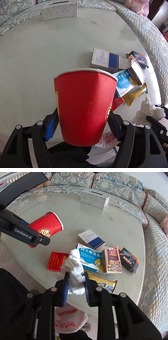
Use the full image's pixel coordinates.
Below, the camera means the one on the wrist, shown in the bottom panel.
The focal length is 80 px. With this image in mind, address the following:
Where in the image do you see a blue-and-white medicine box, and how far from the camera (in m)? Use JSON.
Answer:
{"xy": [92, 260], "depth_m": 0.220}

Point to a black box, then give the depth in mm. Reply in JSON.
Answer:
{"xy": [129, 260], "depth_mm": 245}

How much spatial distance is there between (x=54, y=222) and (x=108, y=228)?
0.282 metres

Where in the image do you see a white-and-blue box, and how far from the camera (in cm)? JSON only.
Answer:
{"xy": [91, 239], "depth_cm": 27.7}

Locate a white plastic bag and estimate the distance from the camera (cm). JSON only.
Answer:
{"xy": [69, 320], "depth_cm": 41.1}

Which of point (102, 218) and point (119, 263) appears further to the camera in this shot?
point (102, 218)

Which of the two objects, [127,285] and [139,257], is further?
[139,257]

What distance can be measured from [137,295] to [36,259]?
0.381 m

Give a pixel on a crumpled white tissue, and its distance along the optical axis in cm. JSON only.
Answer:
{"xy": [75, 270], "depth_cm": 10.3}

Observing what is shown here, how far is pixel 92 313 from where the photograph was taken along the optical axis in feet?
0.598

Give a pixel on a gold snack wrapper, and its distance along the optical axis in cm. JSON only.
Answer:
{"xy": [104, 282], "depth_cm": 20.0}

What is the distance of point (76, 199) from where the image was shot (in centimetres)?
50.6

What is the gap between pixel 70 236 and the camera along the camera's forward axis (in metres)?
0.302

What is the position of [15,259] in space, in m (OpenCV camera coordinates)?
(-0.265, 0.015, 0.226)

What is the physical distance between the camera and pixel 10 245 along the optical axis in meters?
0.250

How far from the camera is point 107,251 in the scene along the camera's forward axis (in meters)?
0.222

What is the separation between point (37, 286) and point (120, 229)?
0.772 m

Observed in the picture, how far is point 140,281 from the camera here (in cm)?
23.8

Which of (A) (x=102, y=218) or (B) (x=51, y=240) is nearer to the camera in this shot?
(B) (x=51, y=240)

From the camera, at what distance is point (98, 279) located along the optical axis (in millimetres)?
202

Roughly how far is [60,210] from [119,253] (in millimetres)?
391

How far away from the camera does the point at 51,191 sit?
0.818 meters

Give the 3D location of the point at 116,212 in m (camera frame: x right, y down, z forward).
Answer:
(0.228, -0.296, 0.459)
